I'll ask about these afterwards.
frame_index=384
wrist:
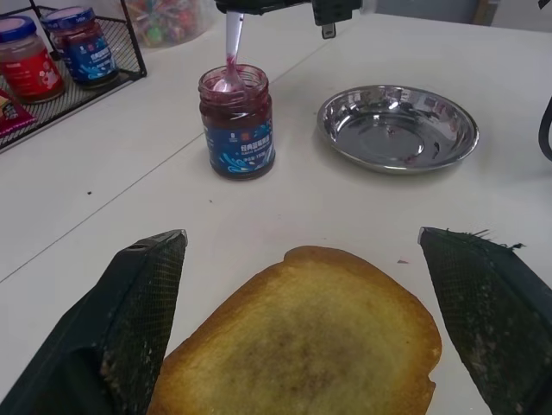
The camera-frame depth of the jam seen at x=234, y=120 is 25.3cm.
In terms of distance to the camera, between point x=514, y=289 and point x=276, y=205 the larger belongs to point x=276, y=205.
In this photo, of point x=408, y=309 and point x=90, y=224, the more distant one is point x=90, y=224.
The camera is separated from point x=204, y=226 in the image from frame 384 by 26.0cm.
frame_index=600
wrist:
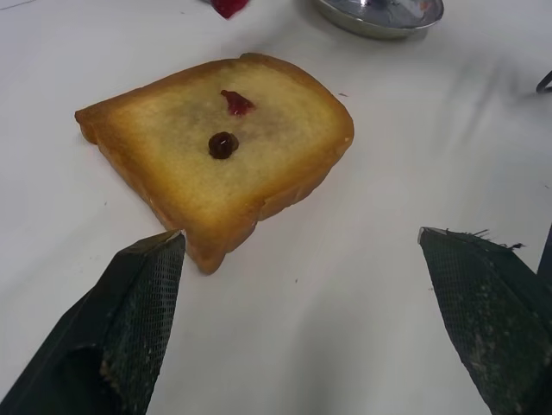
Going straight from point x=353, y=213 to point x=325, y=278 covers 4.6cm.
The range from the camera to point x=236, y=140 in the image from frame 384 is 26.4cm.
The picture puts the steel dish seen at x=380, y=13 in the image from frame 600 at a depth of 33.3cm.
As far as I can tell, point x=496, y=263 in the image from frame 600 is 7.2cm from the camera.
